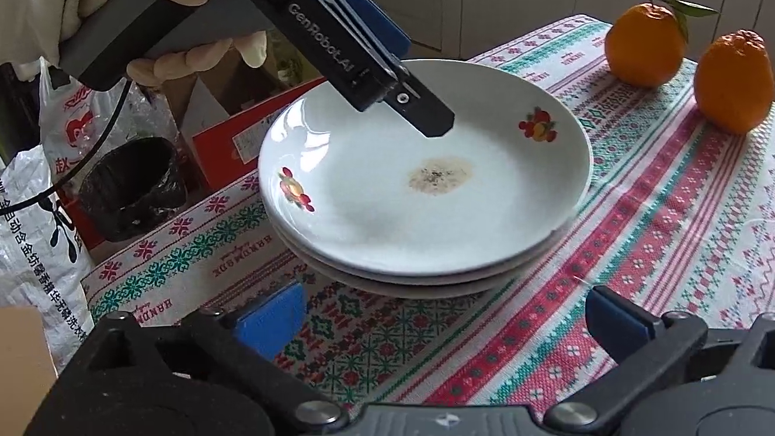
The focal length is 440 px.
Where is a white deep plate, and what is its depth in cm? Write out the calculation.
Location: (369, 194)
Edges: (259, 168), (590, 168)
Span in pixels = 590 - 259 = 331 px
Physical span ≈ 17.3 cm
Depth = focal length · physical span / span in pixels = 440 · 17.3 / 331 = 23.0 cm
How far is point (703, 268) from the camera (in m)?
0.227
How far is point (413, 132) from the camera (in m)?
0.278
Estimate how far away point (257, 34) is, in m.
0.197
